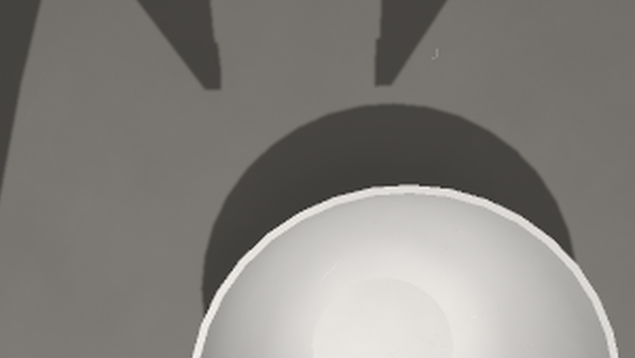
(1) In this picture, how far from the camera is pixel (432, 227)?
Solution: ~271 mm
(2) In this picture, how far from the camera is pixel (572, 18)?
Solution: ~287 mm
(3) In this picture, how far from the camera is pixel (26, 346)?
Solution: ~290 mm
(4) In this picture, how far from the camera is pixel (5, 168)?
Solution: ~281 mm
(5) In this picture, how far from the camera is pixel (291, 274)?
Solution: ~277 mm
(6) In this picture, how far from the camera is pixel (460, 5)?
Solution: ~284 mm
